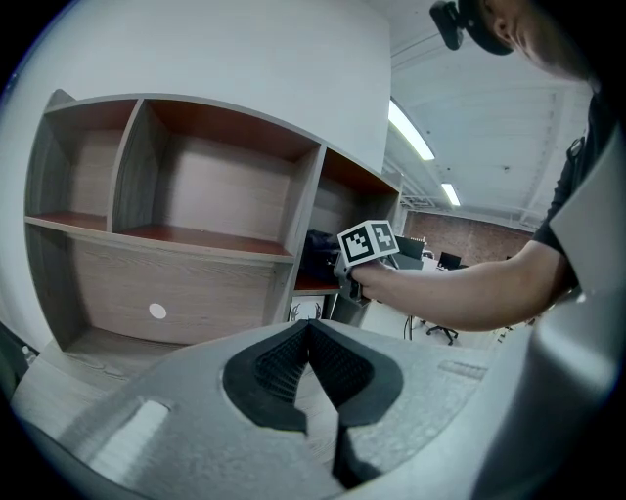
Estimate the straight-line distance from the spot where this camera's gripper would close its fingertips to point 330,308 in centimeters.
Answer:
44.6

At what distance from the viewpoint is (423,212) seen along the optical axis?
14.174 ft

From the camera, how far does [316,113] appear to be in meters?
0.33

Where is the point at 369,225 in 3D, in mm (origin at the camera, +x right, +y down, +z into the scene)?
(99, -38, 235)

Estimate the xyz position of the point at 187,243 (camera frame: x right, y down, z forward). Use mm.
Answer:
(-178, -6, 179)

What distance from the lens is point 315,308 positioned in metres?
0.48

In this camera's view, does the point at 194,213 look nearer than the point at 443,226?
Yes

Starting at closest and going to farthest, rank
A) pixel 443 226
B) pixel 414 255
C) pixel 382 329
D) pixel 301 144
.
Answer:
1. pixel 301 144
2. pixel 382 329
3. pixel 414 255
4. pixel 443 226

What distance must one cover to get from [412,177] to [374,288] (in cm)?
395.1

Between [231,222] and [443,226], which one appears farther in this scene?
[443,226]

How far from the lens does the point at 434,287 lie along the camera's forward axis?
0.602 feet

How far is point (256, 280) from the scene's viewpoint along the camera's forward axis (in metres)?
0.37

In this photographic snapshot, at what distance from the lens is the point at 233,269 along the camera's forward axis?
1.099 ft

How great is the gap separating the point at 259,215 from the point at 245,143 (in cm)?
16.2

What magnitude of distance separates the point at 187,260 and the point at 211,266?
5.9 cm

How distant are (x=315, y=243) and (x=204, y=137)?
1.159ft

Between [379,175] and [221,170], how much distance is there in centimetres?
35.1

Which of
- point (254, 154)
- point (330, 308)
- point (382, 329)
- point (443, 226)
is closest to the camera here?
point (254, 154)

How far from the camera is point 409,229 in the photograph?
4.78 meters

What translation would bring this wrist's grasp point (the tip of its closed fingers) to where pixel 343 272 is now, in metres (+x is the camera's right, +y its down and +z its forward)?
(0.056, -0.005, 0.166)

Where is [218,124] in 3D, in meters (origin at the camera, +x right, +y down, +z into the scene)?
(-0.159, -0.214, 0.188)

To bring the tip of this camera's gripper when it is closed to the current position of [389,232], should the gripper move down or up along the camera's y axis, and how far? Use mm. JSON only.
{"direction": "up", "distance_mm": 80}

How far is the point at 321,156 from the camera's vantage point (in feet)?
0.76

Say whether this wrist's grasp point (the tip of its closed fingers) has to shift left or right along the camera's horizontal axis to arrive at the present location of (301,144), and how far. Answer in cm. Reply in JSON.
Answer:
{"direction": "left", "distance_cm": 2.3}

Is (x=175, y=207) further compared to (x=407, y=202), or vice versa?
(x=407, y=202)

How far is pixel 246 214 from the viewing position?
320 millimetres

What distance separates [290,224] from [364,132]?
0.44 m
